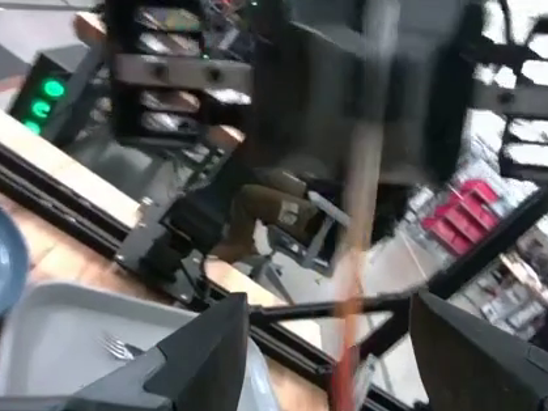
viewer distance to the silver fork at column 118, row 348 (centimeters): 51
